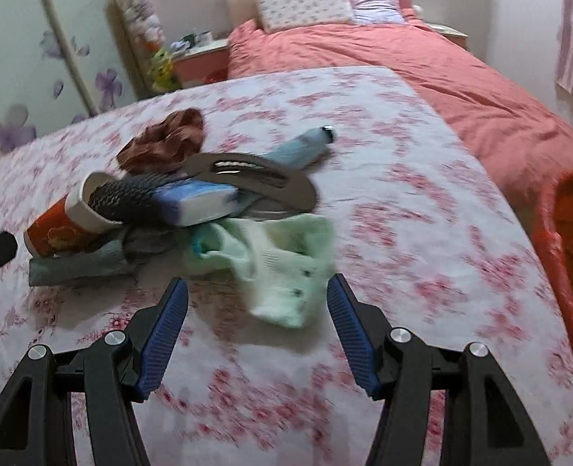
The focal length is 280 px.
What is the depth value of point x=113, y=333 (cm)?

7.2 centimeters

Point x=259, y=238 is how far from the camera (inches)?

6.9 inches

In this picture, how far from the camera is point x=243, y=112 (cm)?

30.5 centimeters

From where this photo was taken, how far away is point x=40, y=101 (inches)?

33.1 inches

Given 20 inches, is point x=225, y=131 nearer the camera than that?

Yes

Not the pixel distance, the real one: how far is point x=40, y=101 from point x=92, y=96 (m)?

0.445 meters

